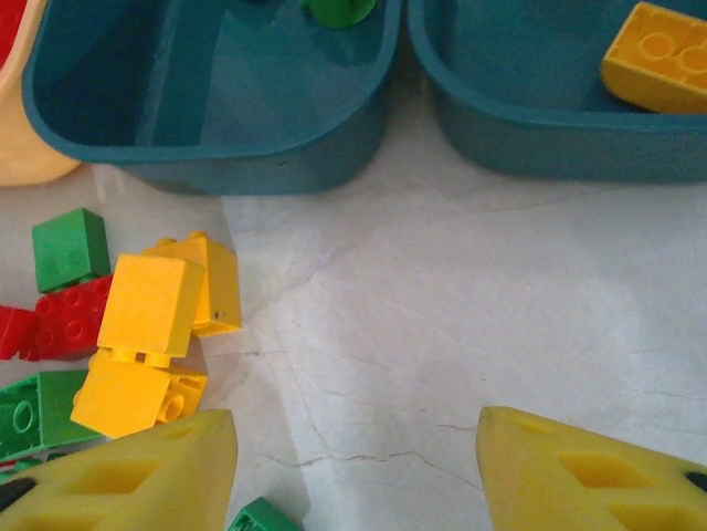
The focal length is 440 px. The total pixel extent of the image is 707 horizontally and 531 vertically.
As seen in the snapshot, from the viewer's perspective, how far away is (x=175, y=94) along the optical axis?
249 millimetres

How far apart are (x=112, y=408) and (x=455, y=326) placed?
149 mm

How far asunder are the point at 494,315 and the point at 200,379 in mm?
136

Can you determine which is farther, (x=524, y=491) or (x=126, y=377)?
(x=126, y=377)

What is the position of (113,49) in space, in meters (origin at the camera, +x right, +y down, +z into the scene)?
(-0.124, -0.115, 0.227)

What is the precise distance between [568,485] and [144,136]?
25.5cm

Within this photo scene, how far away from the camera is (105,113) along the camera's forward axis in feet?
0.722

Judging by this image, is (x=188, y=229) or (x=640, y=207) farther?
(x=188, y=229)

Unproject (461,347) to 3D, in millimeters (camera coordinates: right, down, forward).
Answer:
(49, 35, 188)

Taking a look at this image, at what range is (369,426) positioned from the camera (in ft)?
0.614

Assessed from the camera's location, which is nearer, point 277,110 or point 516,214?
point 516,214

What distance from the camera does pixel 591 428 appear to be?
17.1 cm

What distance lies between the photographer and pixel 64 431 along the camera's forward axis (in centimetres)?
18.4

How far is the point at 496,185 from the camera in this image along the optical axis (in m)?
0.204

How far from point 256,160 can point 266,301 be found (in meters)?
0.076

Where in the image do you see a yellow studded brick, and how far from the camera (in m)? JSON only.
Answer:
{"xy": [661, 54], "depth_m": 0.181}

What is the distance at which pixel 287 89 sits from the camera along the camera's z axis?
23.8 centimetres

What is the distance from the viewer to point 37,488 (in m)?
0.061
